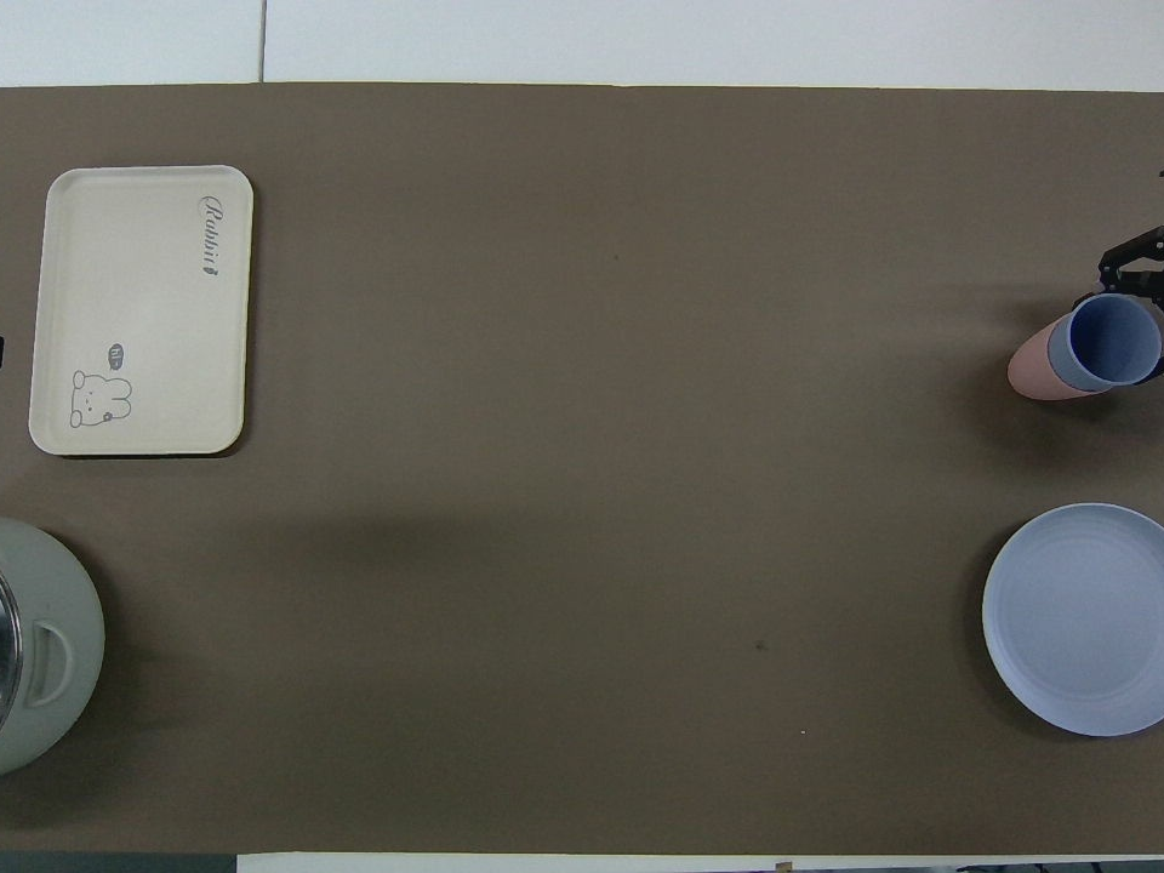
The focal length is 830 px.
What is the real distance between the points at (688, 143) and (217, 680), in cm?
73.1
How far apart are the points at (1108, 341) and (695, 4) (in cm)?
55.4
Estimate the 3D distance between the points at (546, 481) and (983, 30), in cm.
68.9
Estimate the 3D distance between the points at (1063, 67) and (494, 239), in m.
0.650
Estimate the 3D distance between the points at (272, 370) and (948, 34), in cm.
81.6
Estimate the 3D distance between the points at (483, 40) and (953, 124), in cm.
51.9
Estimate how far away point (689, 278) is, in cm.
88.0
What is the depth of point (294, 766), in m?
0.818
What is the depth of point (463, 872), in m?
0.813
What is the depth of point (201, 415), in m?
0.851
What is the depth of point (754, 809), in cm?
81.4
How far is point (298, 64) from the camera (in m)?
0.910
